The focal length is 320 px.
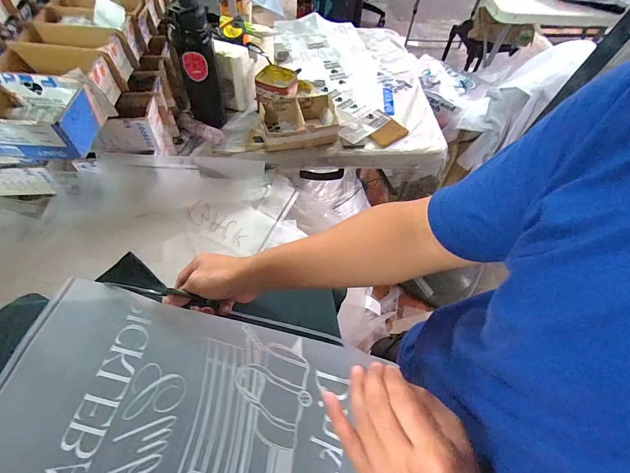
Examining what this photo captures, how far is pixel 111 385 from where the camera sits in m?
0.42

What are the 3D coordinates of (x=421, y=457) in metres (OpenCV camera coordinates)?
(0.074, 0.153, 0.225)

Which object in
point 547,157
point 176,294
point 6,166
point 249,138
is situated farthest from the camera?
point 249,138

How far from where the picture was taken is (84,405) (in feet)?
1.33

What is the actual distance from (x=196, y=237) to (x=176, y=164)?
0.16m

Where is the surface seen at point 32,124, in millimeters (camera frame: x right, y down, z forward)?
(-401, -160, 461)

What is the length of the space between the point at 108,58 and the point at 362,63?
72.6cm

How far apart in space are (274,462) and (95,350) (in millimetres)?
282

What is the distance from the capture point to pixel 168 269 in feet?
2.05

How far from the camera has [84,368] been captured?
0.43m

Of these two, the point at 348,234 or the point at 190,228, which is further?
the point at 190,228

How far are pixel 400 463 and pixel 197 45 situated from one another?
75.2 cm

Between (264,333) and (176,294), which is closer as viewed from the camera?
(264,333)

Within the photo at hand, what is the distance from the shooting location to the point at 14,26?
58.9 centimetres

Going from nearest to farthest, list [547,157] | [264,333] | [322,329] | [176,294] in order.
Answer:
[547,157]
[264,333]
[176,294]
[322,329]

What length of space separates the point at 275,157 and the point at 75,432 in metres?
0.61

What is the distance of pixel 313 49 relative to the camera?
1026 millimetres

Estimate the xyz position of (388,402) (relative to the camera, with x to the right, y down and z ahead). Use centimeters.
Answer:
(5.6, 12.8, 25.0)

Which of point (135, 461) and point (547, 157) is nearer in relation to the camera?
point (547, 157)

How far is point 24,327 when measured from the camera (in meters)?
0.46

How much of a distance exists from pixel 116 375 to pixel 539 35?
7.071ft

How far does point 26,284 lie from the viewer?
59.5 cm

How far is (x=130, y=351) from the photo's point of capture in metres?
0.44
